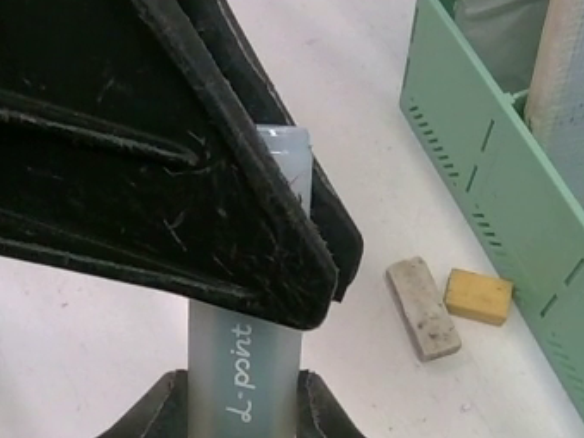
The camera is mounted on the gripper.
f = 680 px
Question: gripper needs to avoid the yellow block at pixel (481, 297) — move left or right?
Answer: Left

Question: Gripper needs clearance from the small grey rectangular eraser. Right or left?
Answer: Left

